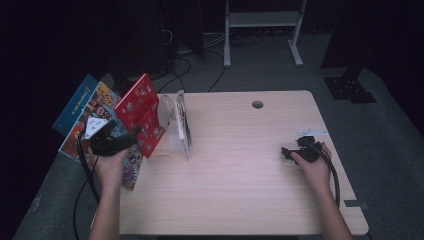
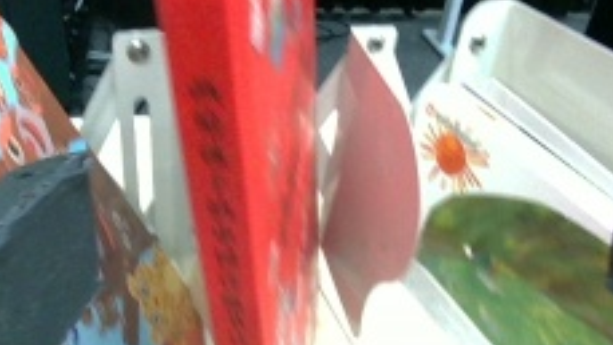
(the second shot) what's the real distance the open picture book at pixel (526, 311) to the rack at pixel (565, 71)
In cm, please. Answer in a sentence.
It's about 10.7 cm.

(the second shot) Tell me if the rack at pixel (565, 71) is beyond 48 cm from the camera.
no

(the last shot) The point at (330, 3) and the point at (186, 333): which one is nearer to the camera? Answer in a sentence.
The point at (186, 333) is closer to the camera.

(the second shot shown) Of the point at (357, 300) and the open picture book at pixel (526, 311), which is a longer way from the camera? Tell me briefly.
The point at (357, 300).

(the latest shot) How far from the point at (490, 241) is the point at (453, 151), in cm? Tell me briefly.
Around 4.5 cm, point to point.

